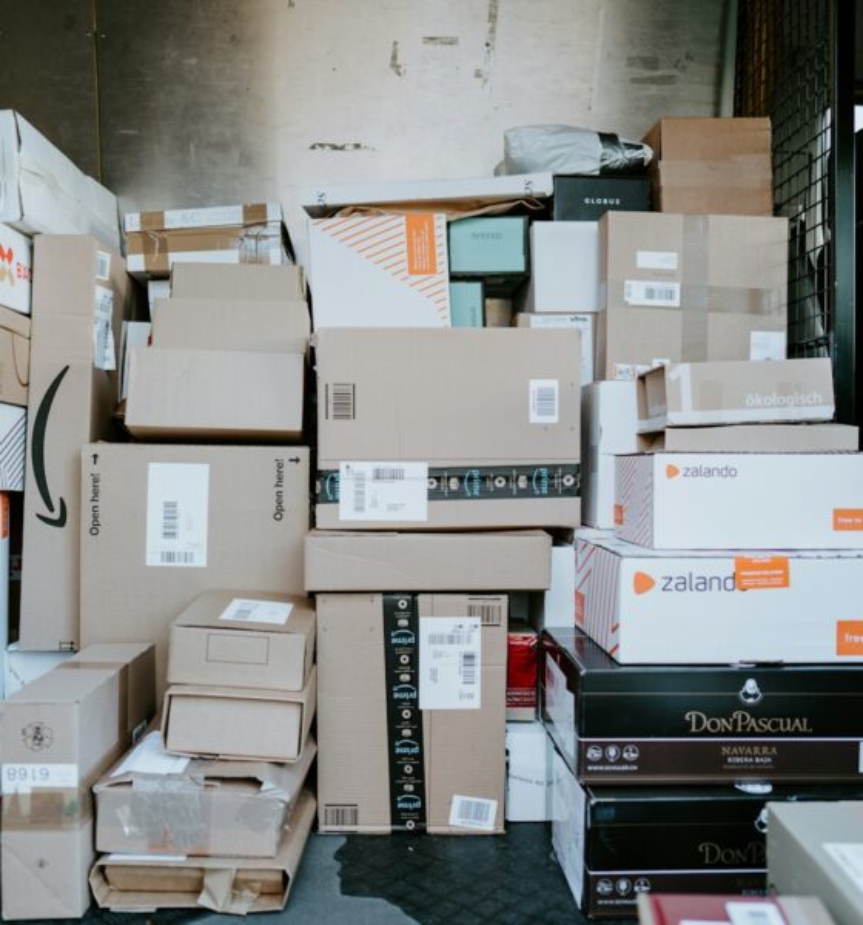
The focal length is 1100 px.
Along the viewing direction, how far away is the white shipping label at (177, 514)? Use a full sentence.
The white shipping label at (177, 514) is at a depth of 182.2cm.
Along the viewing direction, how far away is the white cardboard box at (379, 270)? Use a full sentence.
The white cardboard box at (379, 270) is at a depth of 201.8cm.
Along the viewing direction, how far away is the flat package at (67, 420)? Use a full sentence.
The flat package at (67, 420) is at a depth of 192.5cm.
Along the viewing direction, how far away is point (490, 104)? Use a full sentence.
Point (490, 104) is at a depth of 235.0cm.
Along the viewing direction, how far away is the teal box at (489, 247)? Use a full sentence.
The teal box at (489, 247) is at a depth of 206.4cm.
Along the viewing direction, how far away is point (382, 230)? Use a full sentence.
Point (382, 230) is at a depth of 203.3cm.
